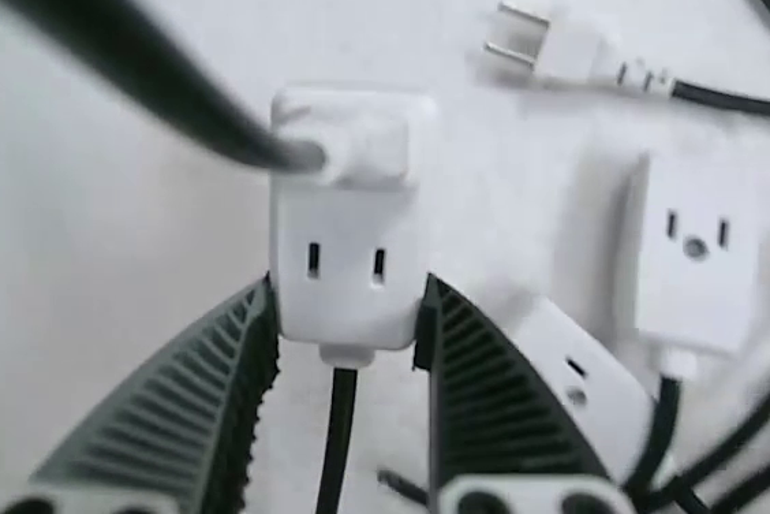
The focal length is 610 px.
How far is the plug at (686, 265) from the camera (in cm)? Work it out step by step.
True size: about 5.7 cm
Edge pixels: (676, 375), (698, 156)
Apparent size = sqrt((698 - 676)^2 + (375 - 156)^2) = 220 px
Depth = focal length * true size / apparent size = 610 * 5.7 / 220 = 15.8 cm
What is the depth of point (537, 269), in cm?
18.7
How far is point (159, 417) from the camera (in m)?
0.088
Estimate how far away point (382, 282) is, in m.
0.120
